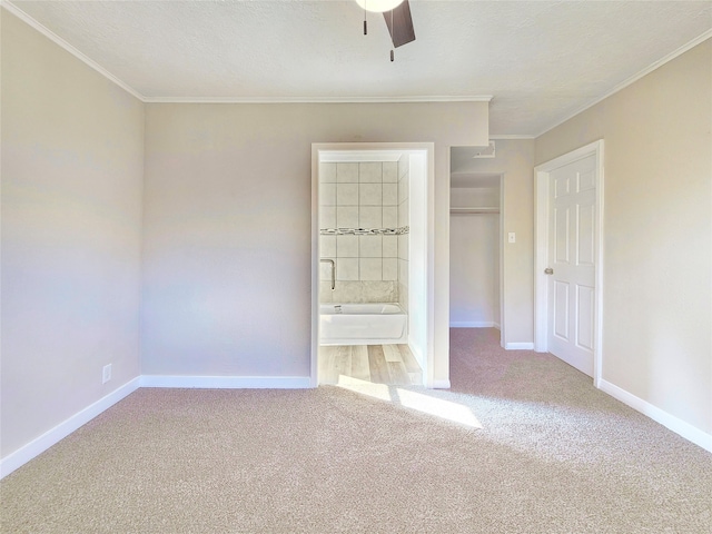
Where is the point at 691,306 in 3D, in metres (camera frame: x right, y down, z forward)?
(2.05, 0.24, 2.01)

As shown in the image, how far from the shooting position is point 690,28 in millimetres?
1833

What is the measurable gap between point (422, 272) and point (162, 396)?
98.0 inches

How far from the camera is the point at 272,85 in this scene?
246 centimetres

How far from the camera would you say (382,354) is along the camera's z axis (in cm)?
366

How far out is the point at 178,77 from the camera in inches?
93.2

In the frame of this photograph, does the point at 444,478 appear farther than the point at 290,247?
No

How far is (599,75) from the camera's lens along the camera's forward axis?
7.68 feet

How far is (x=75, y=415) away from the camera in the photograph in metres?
2.11

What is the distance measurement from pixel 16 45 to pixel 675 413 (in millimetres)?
4375

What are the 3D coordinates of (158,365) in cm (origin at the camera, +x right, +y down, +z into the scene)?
(-165, 82, 276)

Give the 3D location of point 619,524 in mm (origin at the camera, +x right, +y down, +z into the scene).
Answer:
(1099, 1076, 1379)

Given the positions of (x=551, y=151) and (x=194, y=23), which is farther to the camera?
(x=551, y=151)

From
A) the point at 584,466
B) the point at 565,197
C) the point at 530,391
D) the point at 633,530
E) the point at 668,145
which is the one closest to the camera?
the point at 633,530

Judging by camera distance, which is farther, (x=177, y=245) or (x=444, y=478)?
(x=177, y=245)

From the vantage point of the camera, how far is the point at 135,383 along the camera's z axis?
2.69 m

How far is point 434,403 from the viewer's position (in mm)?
2473

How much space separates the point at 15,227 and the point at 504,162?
4.05 meters

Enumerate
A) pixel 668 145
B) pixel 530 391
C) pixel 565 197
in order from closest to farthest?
pixel 668 145, pixel 530 391, pixel 565 197

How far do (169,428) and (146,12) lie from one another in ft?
7.90

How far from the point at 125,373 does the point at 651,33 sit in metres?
4.16

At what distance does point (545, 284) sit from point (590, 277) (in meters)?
0.62

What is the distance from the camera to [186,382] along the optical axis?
2750 mm
